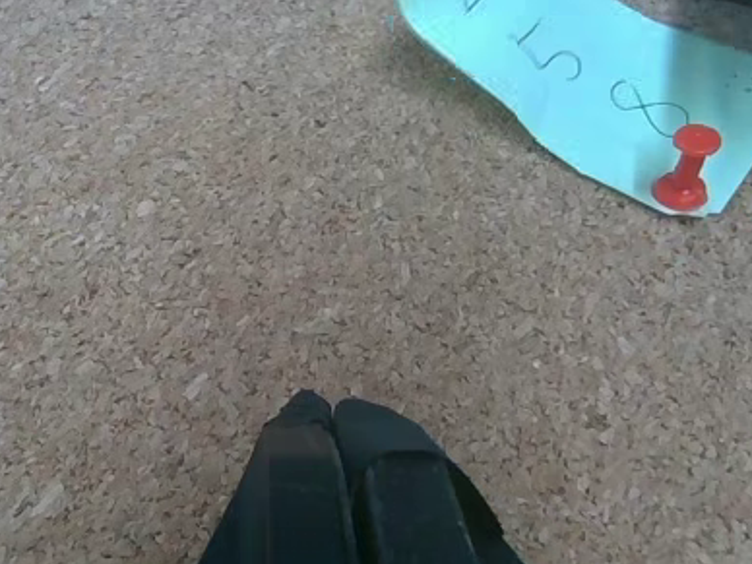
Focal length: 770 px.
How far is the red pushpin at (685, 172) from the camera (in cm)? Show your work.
Physical size ~ 1.4 cm
Endpoints: (676, 209), (697, 124)
Size in the image = sqrt((697 - 676)**2 + (209 - 124)**2) = 88 px
Depth = focal length * physical size / size in the image = 770 * 1.4 / 88 = 12.2 cm
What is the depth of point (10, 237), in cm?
12.5
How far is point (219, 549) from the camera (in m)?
0.073
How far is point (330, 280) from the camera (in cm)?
12.0
